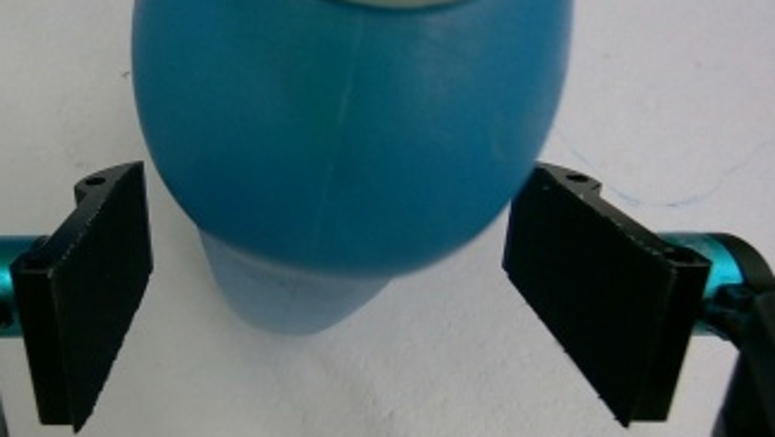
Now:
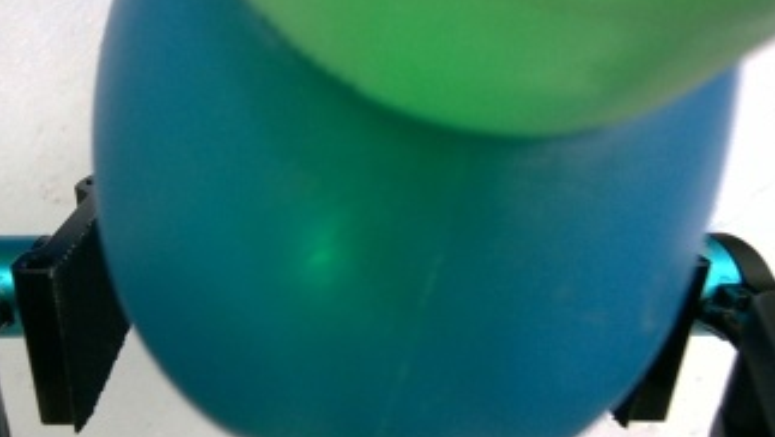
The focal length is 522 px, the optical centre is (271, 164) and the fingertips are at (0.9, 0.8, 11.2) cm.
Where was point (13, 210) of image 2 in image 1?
[39, 171]
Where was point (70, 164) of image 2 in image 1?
[91, 131]
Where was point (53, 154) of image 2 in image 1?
[76, 123]
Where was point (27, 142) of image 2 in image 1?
[53, 111]
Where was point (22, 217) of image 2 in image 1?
[47, 179]
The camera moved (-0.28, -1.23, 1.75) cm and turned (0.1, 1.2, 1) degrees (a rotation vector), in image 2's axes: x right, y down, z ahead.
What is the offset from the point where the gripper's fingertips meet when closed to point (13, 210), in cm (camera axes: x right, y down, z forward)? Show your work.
Match in image 1: (39, 171)
Lens distortion: small
With the camera's turn undone = (39, 171) rotated by (-0.1, -1.2, -1) degrees = (26, 176)
Shift in y = 176 − 210 = -34 px
Pixels from centre = 176 − 164 = 12 px
Depth = (focal length × move down − pixels from centre × move ahead) ÷ shift = (522 × (-1.23) − 12 × 1.75) ÷ (-34) = (-642.06 − 21) ÷ (-34) = -663.06 ÷ (-34) = 19.5 cm
Right of the camera = (x − centre x) × depth ÷ focal length = (13 − 271) × 19.5 ÷ 522 = -9.6 cm
Down from the camera = (y − centre y) × depth ÷ focal length = (210 − 164) × 19.5 ÷ 522 = 1.7 cm
From the fingertips = (right, down, depth) − fingertips = (-9.6, 1.7, 19.5) − (0.9, 0.8, 11.2) = (-10.5, 0.9, 8.3) cm
Would the fingertips close on that exact spot? no
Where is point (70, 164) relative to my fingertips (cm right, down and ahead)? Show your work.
Match in image 1: (91, 131)
Lens distortion: small
With the camera's turn undone = (91, 131) rotated by (-0.1, -1.2, -1) degrees = (78, 135)
Shift in y = 135 − 164 = -29 px
Pixels from centre = 135 − 164 = -29 px
Depth = (focal length × move down − pixels from centre × move ahead) ÷ shift = (522 × (-1.23) − (-29) × 1.75) ÷ (-29) = (-642.06 − (-50.75)) ÷ (-29) = -591.31 ÷ (-29) = 20.4 cm
Right of the camera = (x − centre x) × depth ÷ focal length = (70 − 271) × 20.4 ÷ 522 = -7.9 cm
Down from the camera = (y − centre y) × depth ÷ focal length = (164 − 164) × 20.4 ÷ 522 = 0.0 cm
From the fingertips = (right, down, depth) − fingertips = (-7.9, 0.0, 20.4) − (0.9, 0.8, 11.2) = (-8.8, -0.8, 9.2) cm
Would the fingertips close on that exact spot? no
